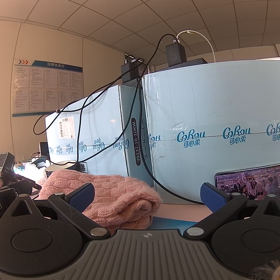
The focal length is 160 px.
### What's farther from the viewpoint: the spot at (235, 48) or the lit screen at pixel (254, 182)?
spot at (235, 48)

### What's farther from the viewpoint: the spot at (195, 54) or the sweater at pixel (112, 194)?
spot at (195, 54)

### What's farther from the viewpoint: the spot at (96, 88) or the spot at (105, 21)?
spot at (96, 88)

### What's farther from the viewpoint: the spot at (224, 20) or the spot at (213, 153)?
spot at (224, 20)

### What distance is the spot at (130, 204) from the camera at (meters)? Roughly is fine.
0.2

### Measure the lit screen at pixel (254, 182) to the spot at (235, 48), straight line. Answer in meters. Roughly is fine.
4.2

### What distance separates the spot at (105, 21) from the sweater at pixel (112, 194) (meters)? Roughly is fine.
2.7

